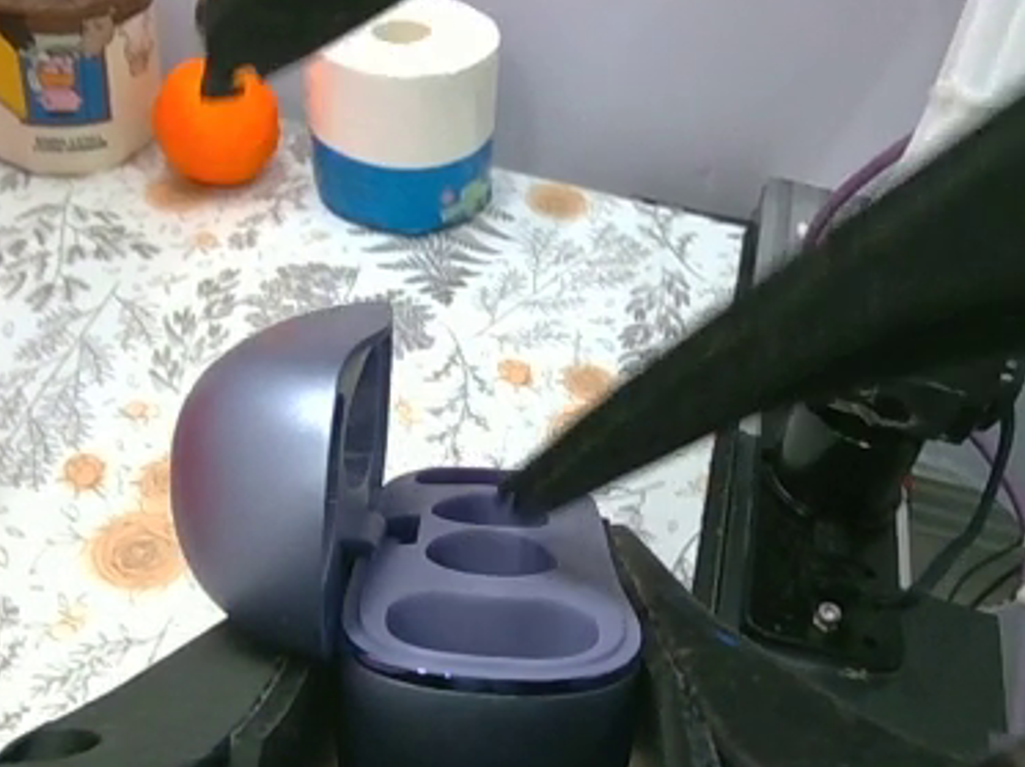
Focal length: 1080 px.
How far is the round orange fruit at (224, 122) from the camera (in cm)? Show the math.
True span: about 7.2 cm
Edges: (155, 122), (278, 122)
Span in the image = 278 - 155 = 123 px
Distance from the camera = focal length * true span / span in the image = 1080 * 7.2 / 123 = 63.2 cm
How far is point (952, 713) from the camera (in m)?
0.452
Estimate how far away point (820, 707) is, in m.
0.086
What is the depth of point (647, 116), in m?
0.727
